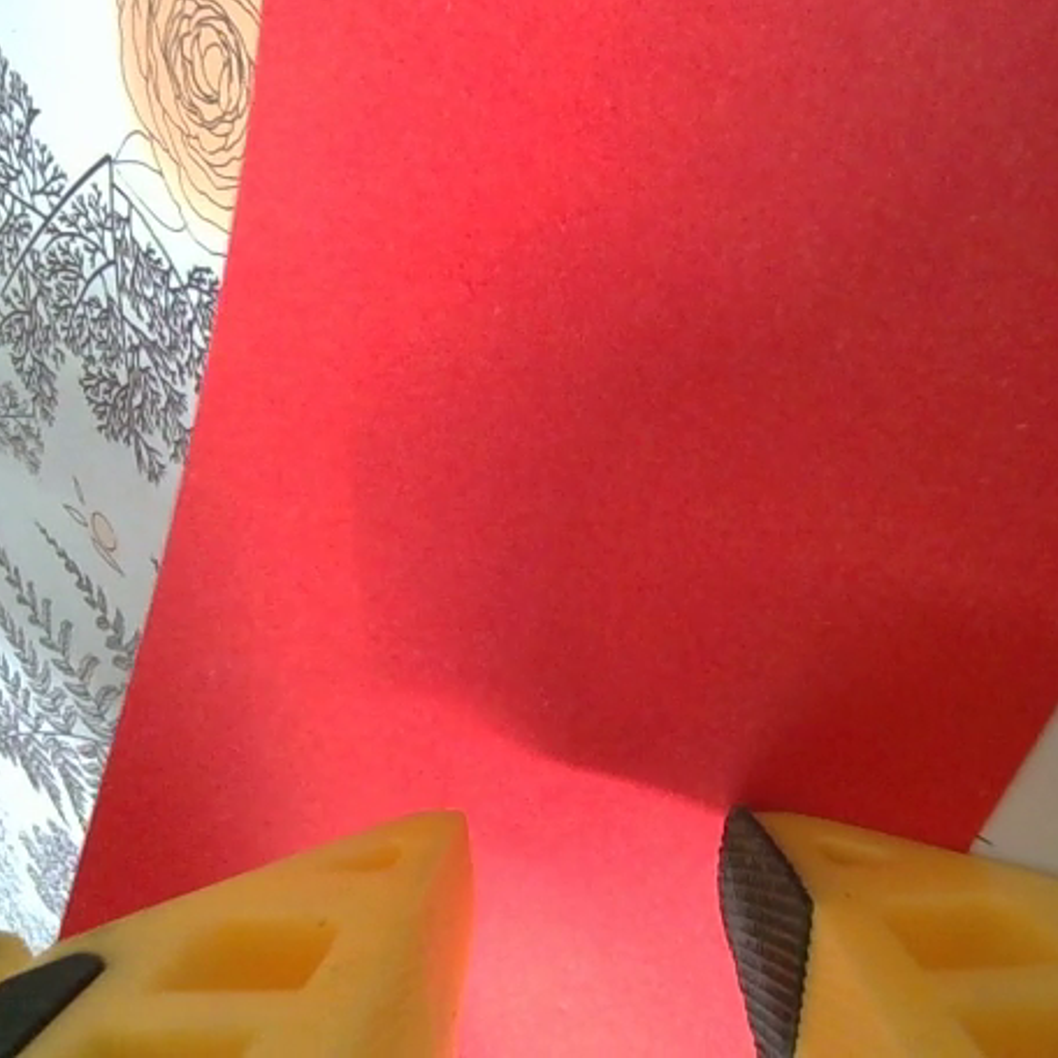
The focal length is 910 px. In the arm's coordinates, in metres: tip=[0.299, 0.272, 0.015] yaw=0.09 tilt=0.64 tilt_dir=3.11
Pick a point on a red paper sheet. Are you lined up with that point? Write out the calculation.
Red paper sheet: at (741, 339)
Where the gripper would land if it went straight down: (643, 818)
Error right in the picture ≈ 0.010 m
Error up in the picture ≈ 0.052 m
Picture right, in the arm's axes = (cos(yaw), sin(yaw)) = (cos(0.09), sin(0.09)) = (0.996, 0.090)
Picture up, in the arm's axes = (-sin(yaw), cos(yaw)) = (-0.090, 0.996)
Move = error right * picture right + error up * picture up = 0.010 * (0.996, 0.090) + 0.052 * (-0.090, 0.996) = (0.005, 0.053) m
New position = tip + move = (0.299, 0.272) + (0.005, 0.053) = (0.304, 0.325) m
Length of the move = sqrt(0.005^2 + 0.053^2) = 0.053 m
Lined up (within 0.02 m)? 0.053 >= 0.02, so no
